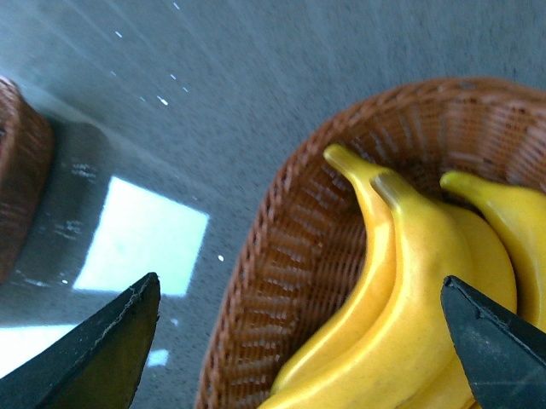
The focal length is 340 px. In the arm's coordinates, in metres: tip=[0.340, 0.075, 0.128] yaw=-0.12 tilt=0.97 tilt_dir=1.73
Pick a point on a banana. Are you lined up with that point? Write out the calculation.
Banana: pixel (367, 300)
Going straight down, the gripper lands at: (359, 317)
Error right in the image ≈ 0.006 m
Error up in the image ≈ 0.010 m
Image right, in the arm's axes = (cos(yaw), sin(yaw)) = (cos(-0.12), sin(-0.12)) = (0.993, -0.120)
Image up, in the arm's axes = (-sin(yaw), cos(yaw)) = (0.120, 0.993)
Move = error right × image right + error up × image up = 0.006 × (0.993, -0.120) + 0.010 × (0.120, 0.993) = (0.007, 0.009) m
Target = tip + move = (0.340, 0.075) + (0.007, 0.009) = (0.347, 0.084) m
Distance to move = √(0.007² + 0.009²) = 0.011 m
Lined up (within 0.02 m)? 0.011 < 0.02, so yes
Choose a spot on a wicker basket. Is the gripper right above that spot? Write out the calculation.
Wicker basket: pixel (479, 125)
Going straight down, the gripper lands at: (359, 317)
Error right in the image ≈ 0.087 m
Error up in the image ≈ 0.118 m
Image right, in the arm's axes = (cos(yaw), sin(yaw)) = (cos(-0.12), sin(-0.12)) = (0.993, -0.120)
Image up, in the arm's axes = (-sin(yaw), cos(yaw)) = (0.120, 0.993)
Move = error right × image right + error up × image up = 0.087 × (0.993, -0.120) + 0.118 × (0.120, 0.993) = (0.101, 0.107) m
Target = tip + move = (0.340, 0.075) + (0.101, 0.107) = (0.441, 0.182) m
Distance to move = √(0.101² + 0.107²) = 0.147 m
Lined up (within 0.02 m)? 0.147 ≥ 0.02, so no
